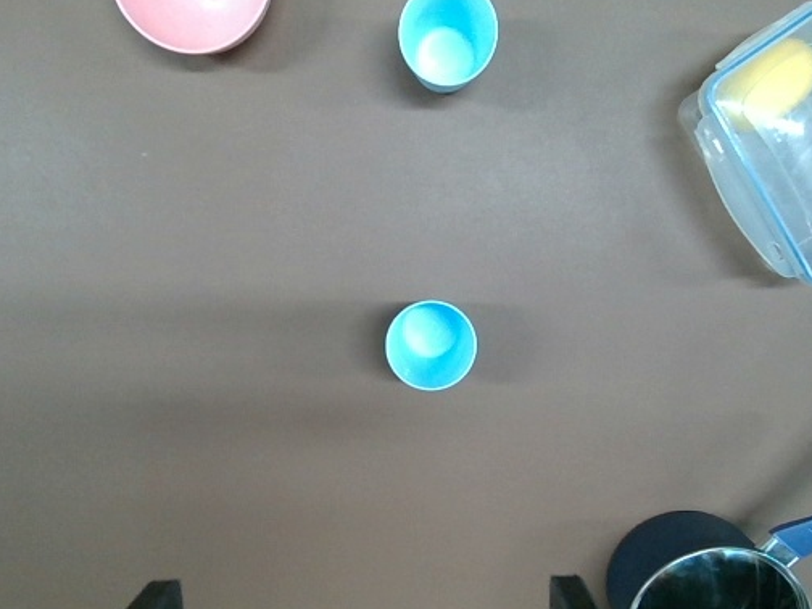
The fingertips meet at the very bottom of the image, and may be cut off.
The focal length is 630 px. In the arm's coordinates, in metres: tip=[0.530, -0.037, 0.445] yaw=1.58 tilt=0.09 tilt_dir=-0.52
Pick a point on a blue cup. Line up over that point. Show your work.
Blue cup: pixel (432, 340)
Spot straight below the gripper: (415, 330)
Error right in the picture ≈ 0.016 m
Error up in the picture ≈ -0.010 m
Picture right, in the arm's axes = (cos(yaw), sin(yaw)) = (cos(1.58), sin(1.58)) = (-0.009, 1.000)
Picture up, in the arm's axes = (-sin(yaw), cos(yaw)) = (-1.000, -0.009)
Move = error right × picture right + error up × picture up = 0.016 × (-0.009, 1.000) + (-0.010) × (-1.000, -0.009) = (0.010, 0.016) m
Goal = tip + move = (0.530, -0.037) + (0.010, 0.016) = (0.540, -0.021) m
Length of the move = √(0.010² + 0.016²) = 0.019 m
Lined up before moving (within 0.02 m)? 0.019 < 0.02, so yes
